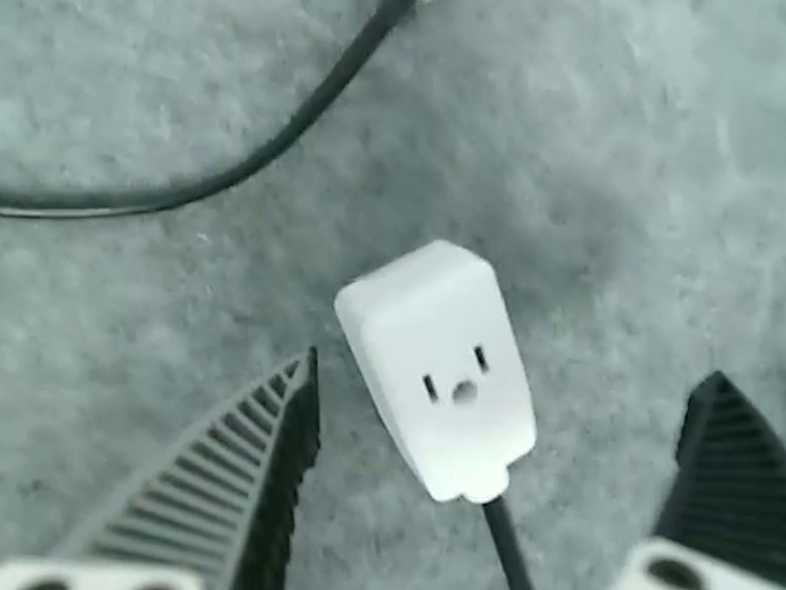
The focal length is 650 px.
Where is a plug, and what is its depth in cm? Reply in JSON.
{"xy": [424, 321], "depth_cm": 12.8}
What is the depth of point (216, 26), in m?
0.137
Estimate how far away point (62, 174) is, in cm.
13.0
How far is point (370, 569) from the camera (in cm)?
15.1
